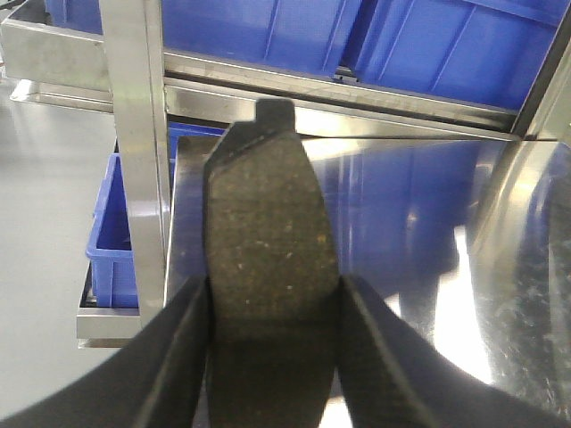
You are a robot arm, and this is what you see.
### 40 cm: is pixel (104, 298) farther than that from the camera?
yes

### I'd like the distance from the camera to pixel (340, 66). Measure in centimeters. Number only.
74.9

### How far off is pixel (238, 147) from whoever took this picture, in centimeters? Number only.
11.1

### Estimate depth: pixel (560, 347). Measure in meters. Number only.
0.378

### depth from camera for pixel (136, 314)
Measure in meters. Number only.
0.934

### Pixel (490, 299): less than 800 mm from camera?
yes

